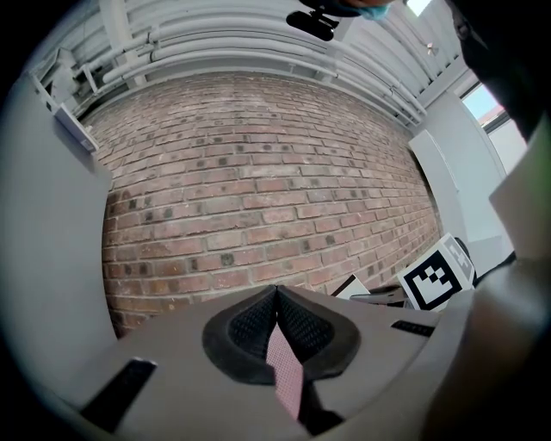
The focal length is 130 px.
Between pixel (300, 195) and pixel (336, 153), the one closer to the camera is pixel (300, 195).
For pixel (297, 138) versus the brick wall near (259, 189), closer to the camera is the brick wall near (259, 189).
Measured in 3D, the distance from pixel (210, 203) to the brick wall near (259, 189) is 17.3 centimetres.
